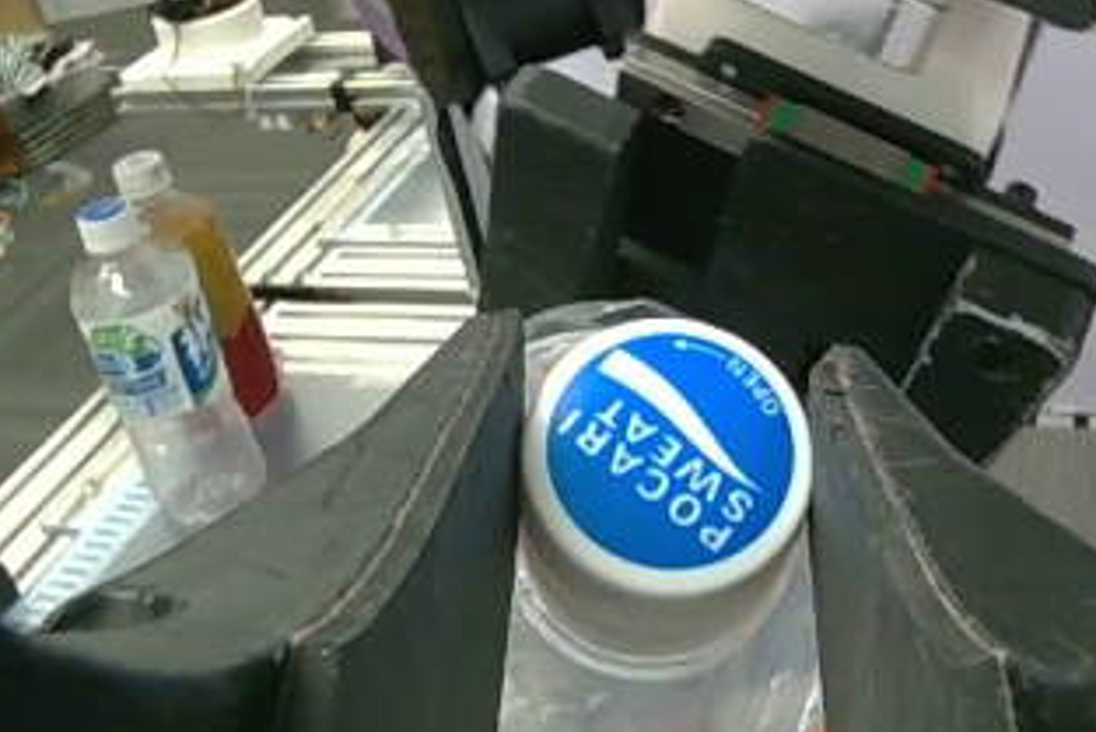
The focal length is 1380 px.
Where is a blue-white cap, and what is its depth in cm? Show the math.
Pixel: (667, 439)
Edge pixels: (667, 320), (667, 653)
Size in pixels = 653 - 320 = 333 px
Actual size ≈ 3.3 cm
Distance = focal length * actual size / size in pixels = 1380 * 3.3 / 333 = 13.7 cm
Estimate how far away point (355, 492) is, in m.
0.095
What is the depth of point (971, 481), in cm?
9.9
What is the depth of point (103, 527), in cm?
81.8
